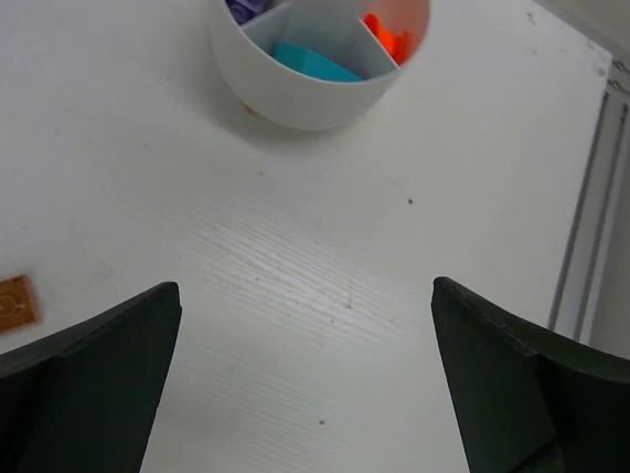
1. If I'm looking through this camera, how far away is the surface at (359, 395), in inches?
Approximately 13 in.
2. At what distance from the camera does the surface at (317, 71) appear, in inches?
11 in, roughly.
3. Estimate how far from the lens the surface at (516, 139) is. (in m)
About 0.42 m from the camera.
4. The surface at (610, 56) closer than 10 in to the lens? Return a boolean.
false
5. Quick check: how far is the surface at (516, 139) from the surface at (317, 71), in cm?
Straight line: 24 cm.
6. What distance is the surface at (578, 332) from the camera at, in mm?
Estimated at 415 mm.
